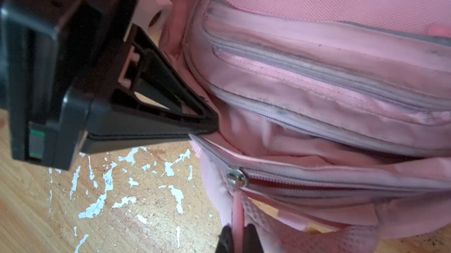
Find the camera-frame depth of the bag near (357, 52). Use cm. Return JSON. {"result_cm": 15.8}
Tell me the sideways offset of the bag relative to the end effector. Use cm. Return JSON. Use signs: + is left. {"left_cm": -9.3}
